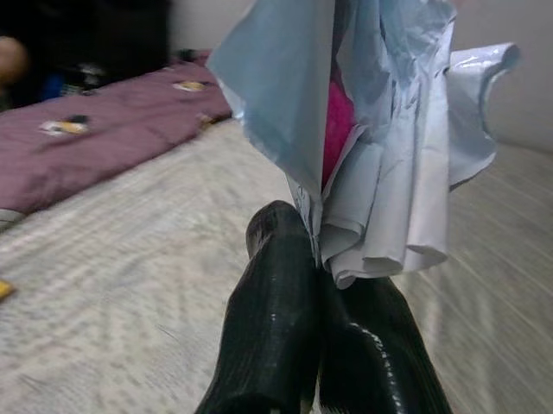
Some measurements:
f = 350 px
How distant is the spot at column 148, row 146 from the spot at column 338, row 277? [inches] About 32.7 inches.
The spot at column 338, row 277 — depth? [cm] About 6.4 centimetres.
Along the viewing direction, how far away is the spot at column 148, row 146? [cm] About 81.9 centimetres.
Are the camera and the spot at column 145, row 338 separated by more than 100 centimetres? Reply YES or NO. NO.
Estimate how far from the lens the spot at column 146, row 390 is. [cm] About 36.5 centimetres.
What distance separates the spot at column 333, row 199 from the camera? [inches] About 2.7 inches.
